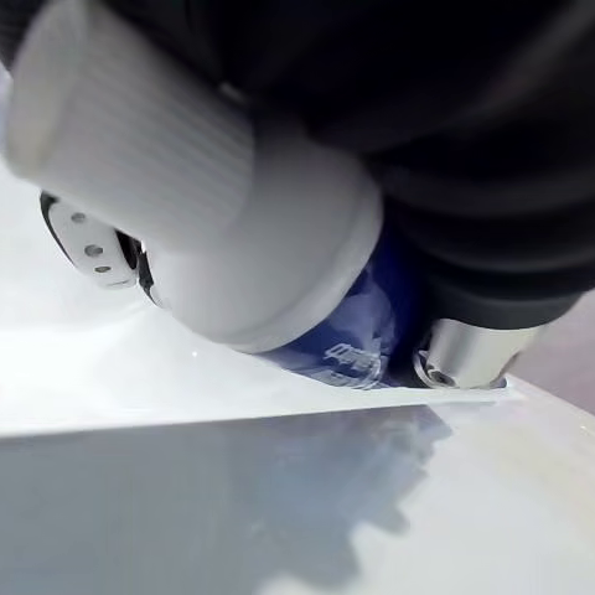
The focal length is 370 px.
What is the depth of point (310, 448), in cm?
19.5
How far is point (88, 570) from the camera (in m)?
0.112
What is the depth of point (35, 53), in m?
0.049
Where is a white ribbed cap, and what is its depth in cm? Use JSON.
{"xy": [226, 220], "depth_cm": 6.8}
